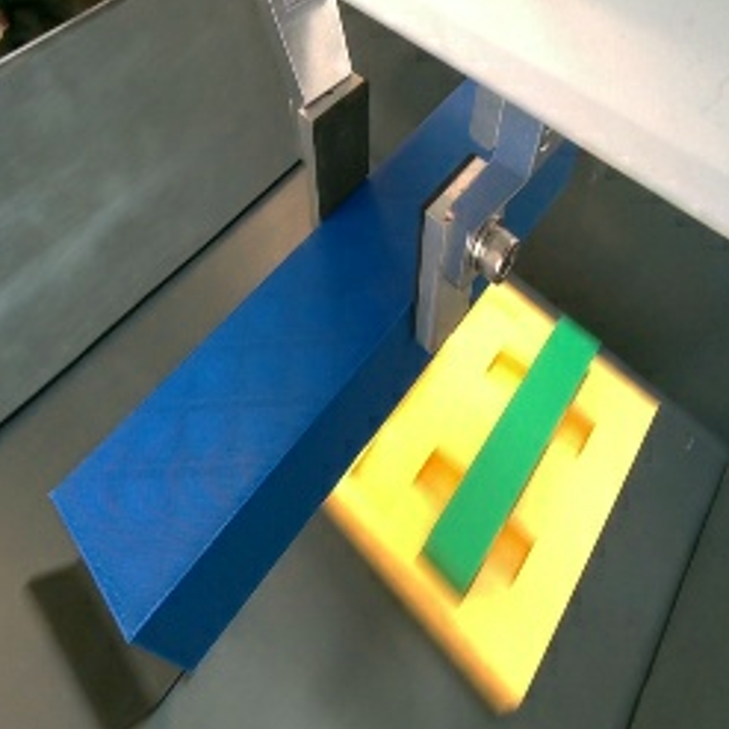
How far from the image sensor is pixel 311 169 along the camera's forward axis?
134 mm

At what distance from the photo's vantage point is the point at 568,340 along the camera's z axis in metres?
0.400

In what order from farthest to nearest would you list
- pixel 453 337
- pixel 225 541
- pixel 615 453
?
pixel 453 337
pixel 615 453
pixel 225 541

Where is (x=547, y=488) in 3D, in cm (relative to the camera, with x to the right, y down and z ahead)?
(14.8, 7.5, 37.1)

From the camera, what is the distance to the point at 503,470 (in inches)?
13.74

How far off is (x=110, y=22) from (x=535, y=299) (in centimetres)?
51.5

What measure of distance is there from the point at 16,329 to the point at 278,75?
37.2 centimetres

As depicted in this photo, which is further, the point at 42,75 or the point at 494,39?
the point at 42,75

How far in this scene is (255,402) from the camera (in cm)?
11.6

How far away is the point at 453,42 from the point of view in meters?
0.071

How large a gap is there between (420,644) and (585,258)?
321 mm

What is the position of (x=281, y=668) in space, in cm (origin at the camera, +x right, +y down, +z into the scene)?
(-6.6, 18.2, 36.4)

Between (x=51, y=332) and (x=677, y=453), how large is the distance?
629 mm

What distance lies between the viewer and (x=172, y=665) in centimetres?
36.3

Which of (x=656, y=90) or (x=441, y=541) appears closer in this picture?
(x=656, y=90)

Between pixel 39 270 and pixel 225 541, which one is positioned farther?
pixel 39 270

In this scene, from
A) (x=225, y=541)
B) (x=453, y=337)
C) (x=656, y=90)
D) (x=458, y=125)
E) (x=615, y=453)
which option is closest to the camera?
(x=656, y=90)

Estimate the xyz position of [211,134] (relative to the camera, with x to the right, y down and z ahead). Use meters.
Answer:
(-0.183, -0.206, 0.546)

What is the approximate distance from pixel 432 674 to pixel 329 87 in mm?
344

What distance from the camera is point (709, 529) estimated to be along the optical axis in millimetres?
403

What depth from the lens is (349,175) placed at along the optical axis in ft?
0.468

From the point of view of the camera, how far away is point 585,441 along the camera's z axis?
1.351 ft

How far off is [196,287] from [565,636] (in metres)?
0.451
